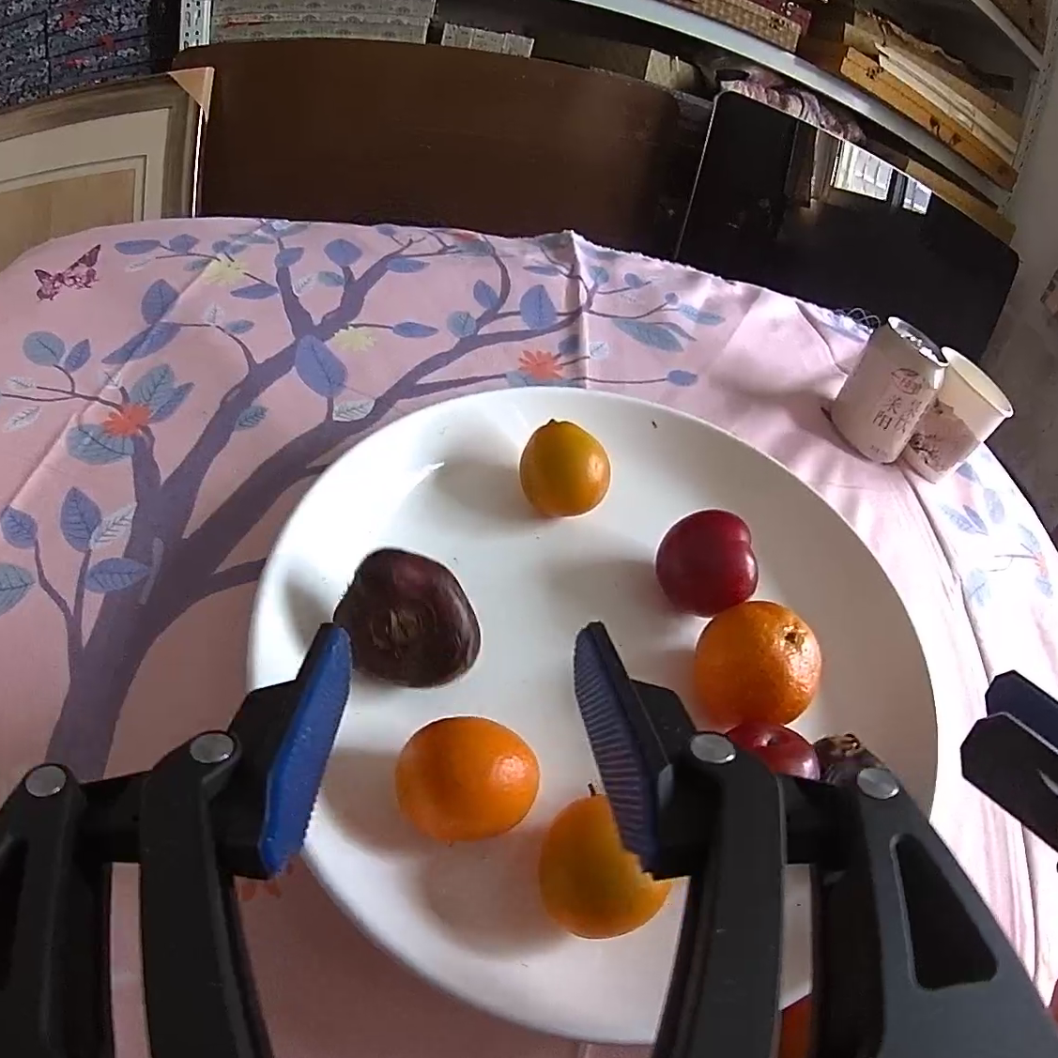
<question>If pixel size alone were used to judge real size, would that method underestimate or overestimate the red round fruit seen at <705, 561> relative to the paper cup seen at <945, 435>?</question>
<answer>overestimate</answer>
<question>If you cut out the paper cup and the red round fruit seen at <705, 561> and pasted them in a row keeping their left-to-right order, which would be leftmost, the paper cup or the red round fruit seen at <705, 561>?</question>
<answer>the red round fruit</answer>
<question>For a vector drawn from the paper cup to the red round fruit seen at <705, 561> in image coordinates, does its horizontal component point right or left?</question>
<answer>left</answer>
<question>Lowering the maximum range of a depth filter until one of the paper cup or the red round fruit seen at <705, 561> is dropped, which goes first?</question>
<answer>the paper cup</answer>
